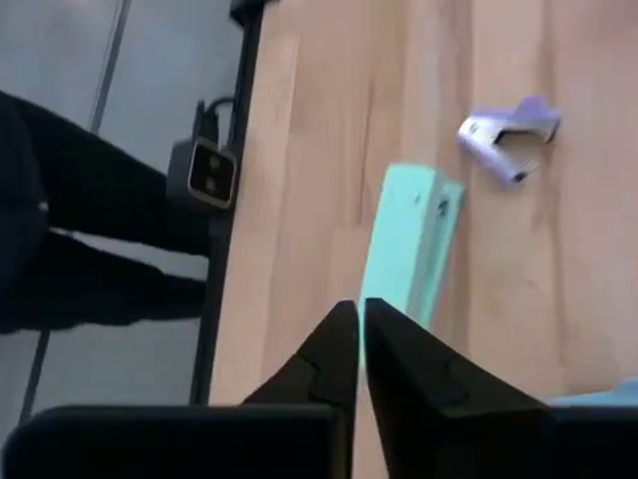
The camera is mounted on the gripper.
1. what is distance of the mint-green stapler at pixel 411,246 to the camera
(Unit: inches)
~9 inches.
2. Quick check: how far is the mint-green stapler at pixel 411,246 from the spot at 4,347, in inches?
~89 inches.
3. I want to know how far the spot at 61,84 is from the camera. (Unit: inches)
~78 inches.
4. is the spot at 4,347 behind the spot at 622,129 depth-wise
Yep.
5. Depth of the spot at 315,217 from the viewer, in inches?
~12 inches.
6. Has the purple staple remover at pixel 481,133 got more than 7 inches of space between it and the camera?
Yep.
